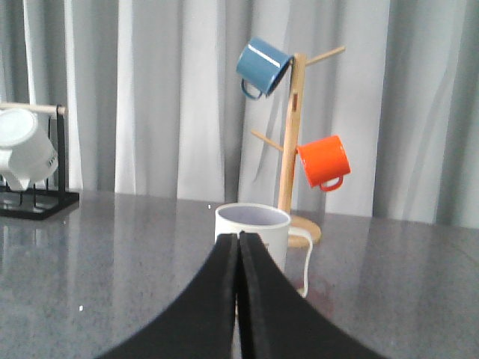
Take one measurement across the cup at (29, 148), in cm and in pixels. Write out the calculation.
True span ≈ 11.8 cm
Opposite edges: (29, 111), (29, 185)
Span in the image = 185 − 111 = 74 px
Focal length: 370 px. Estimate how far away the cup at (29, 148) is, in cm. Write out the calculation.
Distance = focal length × true span / span in the image = 370 × 11.8 / 74 = 59.0 cm
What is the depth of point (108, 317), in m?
0.367
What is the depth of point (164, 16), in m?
0.744
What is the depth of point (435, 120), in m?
0.711
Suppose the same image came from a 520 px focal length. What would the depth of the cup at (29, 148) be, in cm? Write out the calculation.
Distance = focal length × true span / span in the image = 520 × 11.8 / 74 = 82.9 cm
